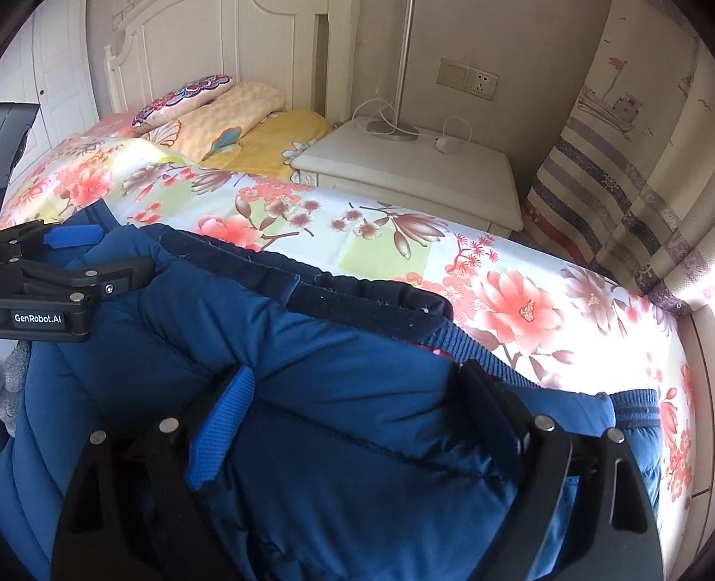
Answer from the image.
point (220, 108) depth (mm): 630
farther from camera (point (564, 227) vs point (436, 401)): point (564, 227)
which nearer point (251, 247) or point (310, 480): point (310, 480)
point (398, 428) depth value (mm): 94
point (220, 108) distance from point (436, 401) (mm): 883
